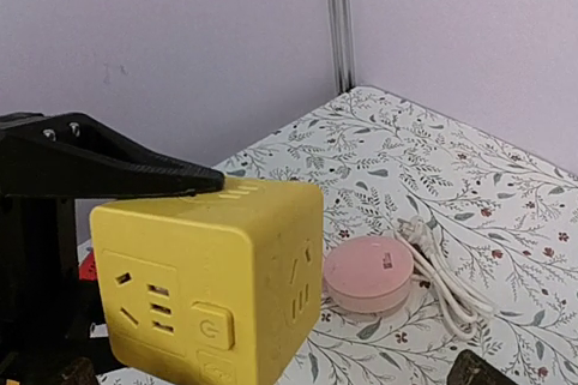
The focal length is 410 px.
- In which direction, rightward or leftward from the camera, would a sideways sweep of the pink round reel bring it into contact with the yellow plug block at pixel (211, 276)?
- leftward
- Tapping the yellow plug block at pixel (211, 276) on its right side as the camera sees it: will that move the yellow plug block at pixel (211, 276) away from the pink round reel?
- yes
- Would the pink round reel take up less of the picture if it were relocated to the yellow plug block at pixel (211, 276)'s position?
- no
